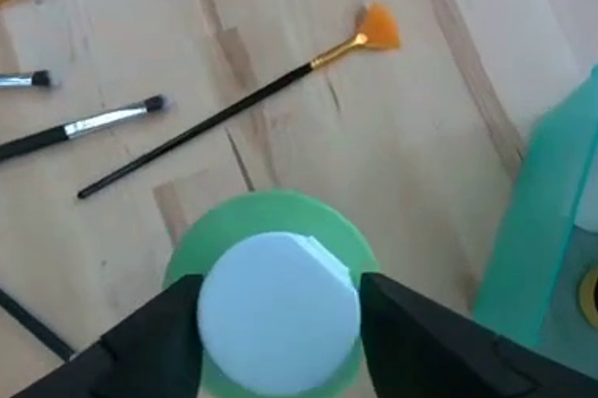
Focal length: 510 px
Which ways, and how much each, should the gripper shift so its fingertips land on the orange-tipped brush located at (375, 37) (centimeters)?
5.4cm to the right; 4.8cm up; 17.3cm forward.

